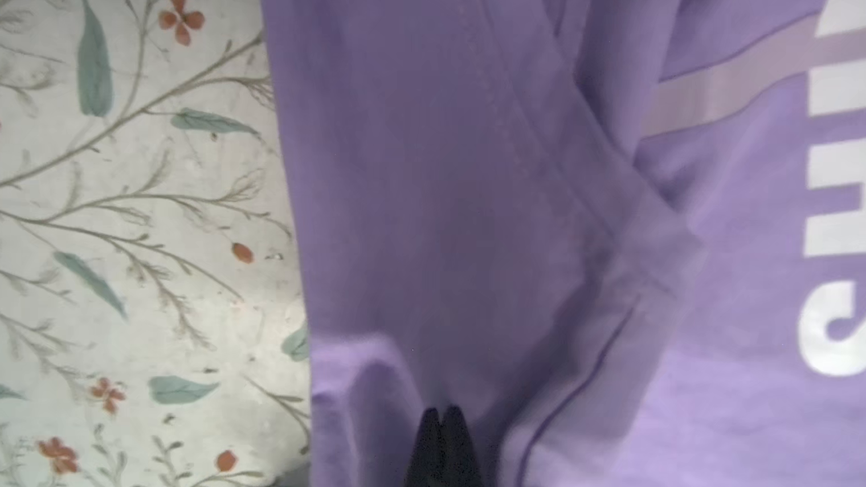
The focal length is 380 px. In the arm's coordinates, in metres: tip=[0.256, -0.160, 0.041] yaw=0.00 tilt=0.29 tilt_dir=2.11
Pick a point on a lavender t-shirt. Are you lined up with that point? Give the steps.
Lavender t-shirt: at (589, 70)
Going straight down, the gripper lands at: (450, 357)
Error right in the picture ≈ 0.035 m
Error up in the picture ≈ 0.081 m
Picture right, in the arm's axes = (cos(yaw), sin(yaw)) = (cos(0.00), sin(0.00)) = (1.000, 0.000)
Picture up, in the arm's axes = (-sin(yaw), cos(yaw)) = (0.000, 1.000)
Move = error right × picture right + error up × picture up = 0.035 × (1.000, 0.000) + 0.081 × (0.000, 1.000) = (0.035, 0.081) m
Target = tip + move = (0.256, -0.160) + (0.035, 0.081) = (0.291, -0.079) m
Length of the move = √(0.035² + 0.081²) = 0.088 m
Lined up (within 0.02 m)? 0.088 ≥ 0.02, so no
